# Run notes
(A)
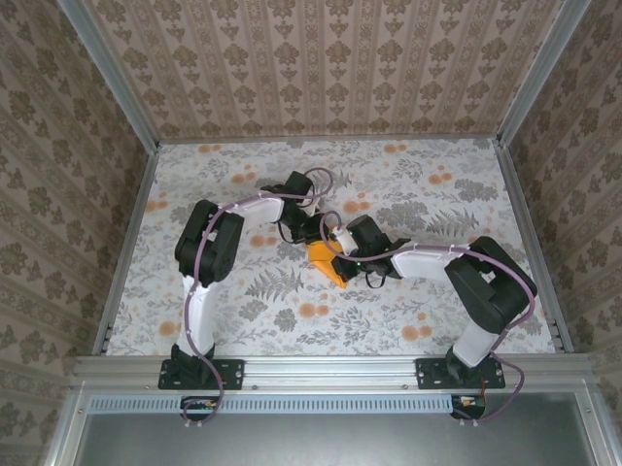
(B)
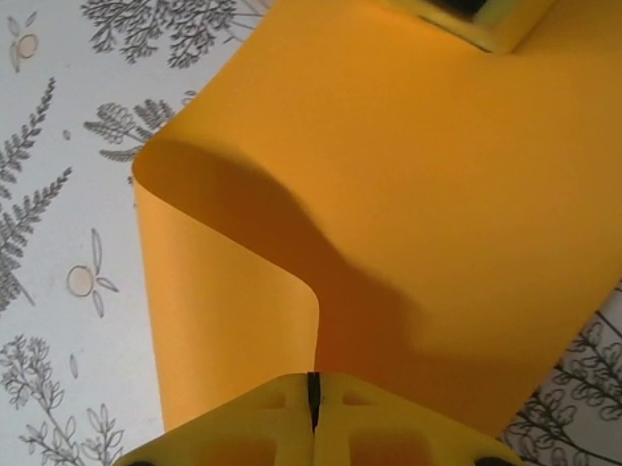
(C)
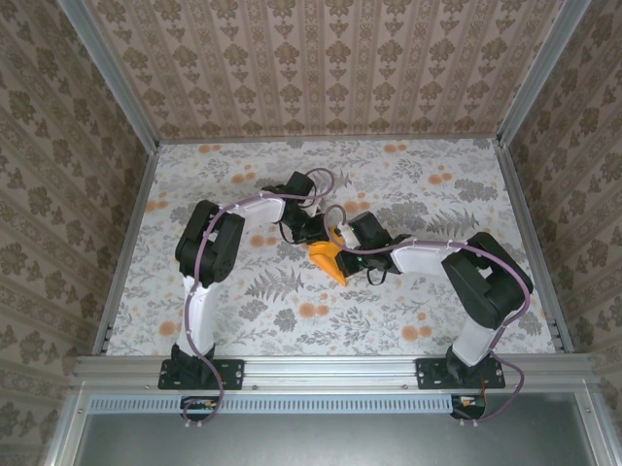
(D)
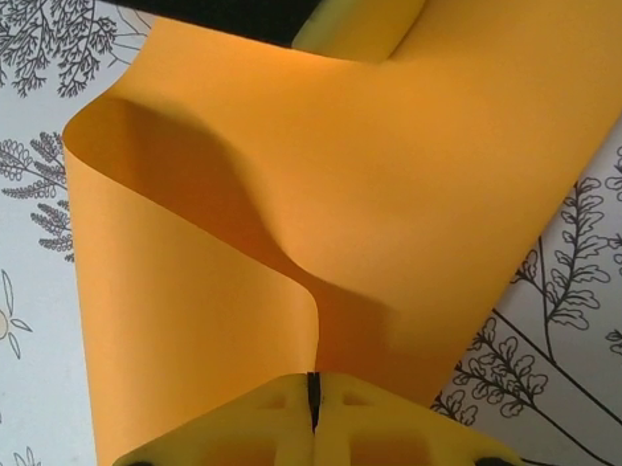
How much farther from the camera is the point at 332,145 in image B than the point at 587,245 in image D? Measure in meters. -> 0.021 meters
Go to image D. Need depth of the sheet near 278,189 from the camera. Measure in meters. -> 0.107 meters
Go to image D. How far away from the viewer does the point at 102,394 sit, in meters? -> 0.112 meters
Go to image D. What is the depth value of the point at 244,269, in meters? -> 0.106 meters
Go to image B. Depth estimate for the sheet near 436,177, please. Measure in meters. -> 0.104 meters
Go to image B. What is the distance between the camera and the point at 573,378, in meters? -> 0.099 meters
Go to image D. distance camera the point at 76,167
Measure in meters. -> 0.110 meters
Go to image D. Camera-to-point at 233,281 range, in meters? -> 0.106 meters
